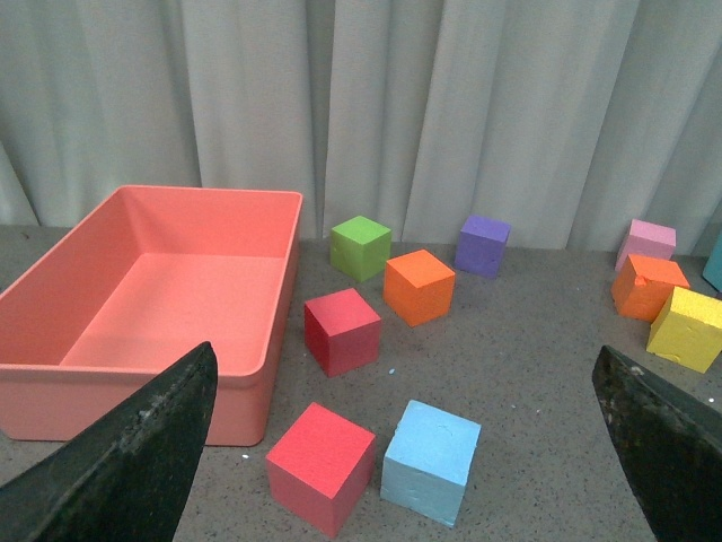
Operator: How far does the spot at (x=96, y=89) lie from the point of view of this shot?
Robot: 61.1 cm
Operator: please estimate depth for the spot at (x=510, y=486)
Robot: 37.7 cm
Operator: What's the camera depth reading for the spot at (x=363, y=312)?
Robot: 46.9 cm
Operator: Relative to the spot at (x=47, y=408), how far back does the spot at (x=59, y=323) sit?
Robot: 10.1 cm
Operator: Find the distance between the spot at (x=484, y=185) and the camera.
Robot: 67.7 cm
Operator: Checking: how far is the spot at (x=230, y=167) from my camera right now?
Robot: 65.3 cm
